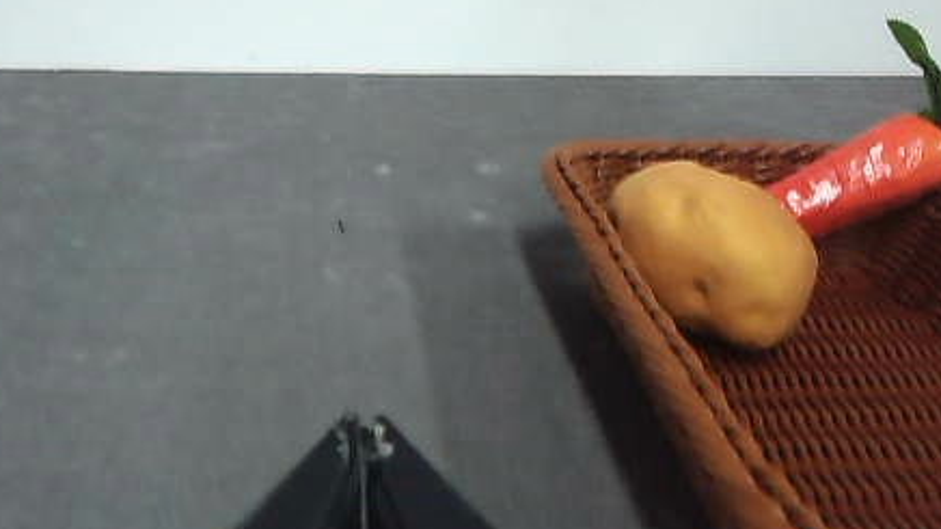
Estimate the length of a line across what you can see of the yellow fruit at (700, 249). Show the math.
Real size ≈ 7.9 cm
Edge pixels: (613, 218), (810, 288)
Apparent size = √((810 − 613)² + (288 − 218)²) = 209 px
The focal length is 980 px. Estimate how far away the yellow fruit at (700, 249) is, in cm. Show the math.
Depth = focal length × real size / apparent size = 980 × 7.9 / 209 = 37.0 cm
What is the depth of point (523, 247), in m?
0.50
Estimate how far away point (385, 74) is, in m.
0.76
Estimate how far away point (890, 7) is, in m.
0.78
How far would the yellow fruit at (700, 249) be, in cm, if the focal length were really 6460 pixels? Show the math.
Depth = focal length × real size / apparent size = 6460 × 7.9 / 209 = 244.2 cm
